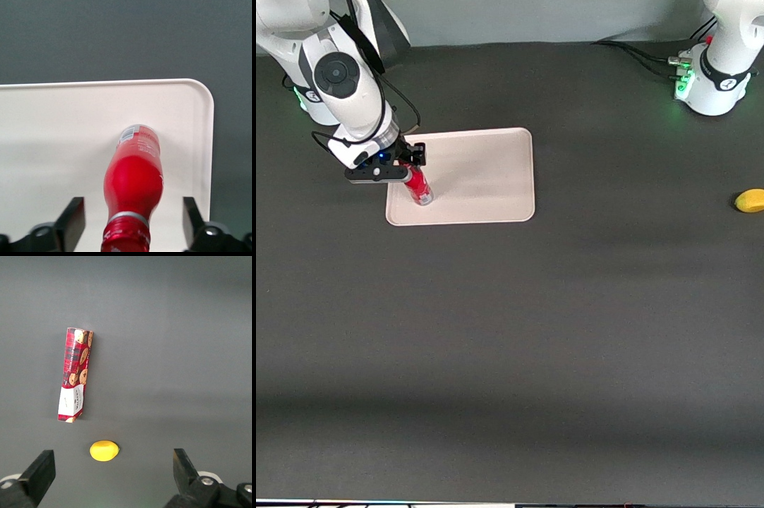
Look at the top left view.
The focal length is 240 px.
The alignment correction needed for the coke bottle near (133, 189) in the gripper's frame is 0.2 cm right and 1.1 cm up.
